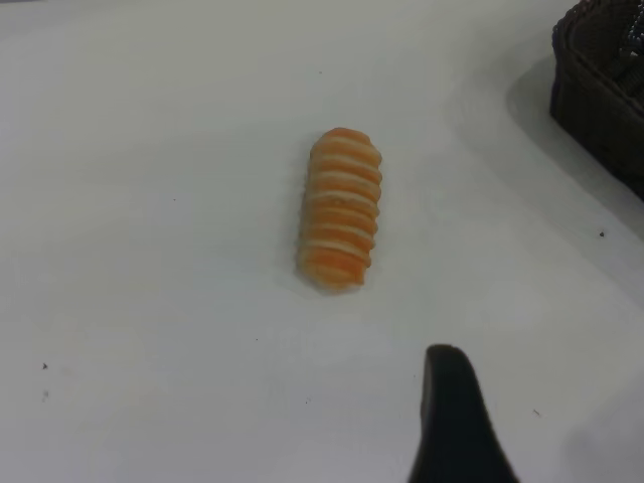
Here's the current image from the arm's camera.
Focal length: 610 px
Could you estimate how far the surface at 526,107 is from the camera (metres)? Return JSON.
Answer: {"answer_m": 0.620}
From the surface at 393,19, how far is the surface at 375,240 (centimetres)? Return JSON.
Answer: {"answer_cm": 26.1}
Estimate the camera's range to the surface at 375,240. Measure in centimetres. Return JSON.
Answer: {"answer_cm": 53.3}
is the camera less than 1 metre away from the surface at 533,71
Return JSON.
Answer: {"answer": true}
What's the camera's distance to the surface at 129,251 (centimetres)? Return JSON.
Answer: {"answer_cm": 50.0}
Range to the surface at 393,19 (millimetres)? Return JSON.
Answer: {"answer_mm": 648}
